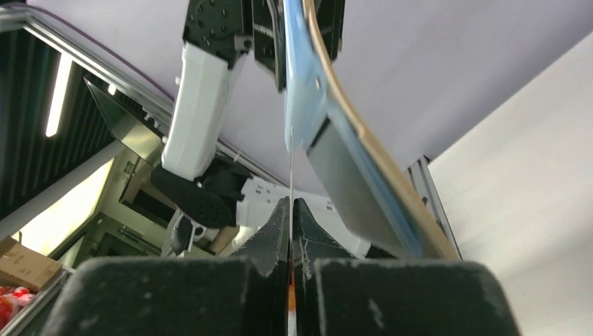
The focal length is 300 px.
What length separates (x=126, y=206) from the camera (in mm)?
4712

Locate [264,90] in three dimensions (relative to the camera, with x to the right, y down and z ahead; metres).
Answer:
(-0.068, -0.175, 0.676)

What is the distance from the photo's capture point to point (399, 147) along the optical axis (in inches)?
27.92

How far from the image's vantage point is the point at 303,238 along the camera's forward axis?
3.63 inches

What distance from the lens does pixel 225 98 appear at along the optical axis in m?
0.359

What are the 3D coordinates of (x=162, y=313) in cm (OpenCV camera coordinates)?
(-1.3, 1.5, 3.0)

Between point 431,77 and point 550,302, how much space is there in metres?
0.436

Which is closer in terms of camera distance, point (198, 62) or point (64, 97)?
point (198, 62)

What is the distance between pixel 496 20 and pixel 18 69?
10.171ft

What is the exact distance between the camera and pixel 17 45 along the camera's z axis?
220.3cm

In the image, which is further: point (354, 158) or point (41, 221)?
point (41, 221)

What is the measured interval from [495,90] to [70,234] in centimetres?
538.5

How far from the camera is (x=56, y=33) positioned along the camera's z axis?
681mm

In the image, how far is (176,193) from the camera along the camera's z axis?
0.419 metres

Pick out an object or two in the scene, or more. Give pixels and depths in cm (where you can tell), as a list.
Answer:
- card holder [336, 133]: 11.9 cm
- thin card [291, 165]

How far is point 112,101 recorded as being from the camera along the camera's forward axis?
600 mm

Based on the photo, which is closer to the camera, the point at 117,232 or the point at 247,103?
the point at 247,103

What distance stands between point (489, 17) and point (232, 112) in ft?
1.800
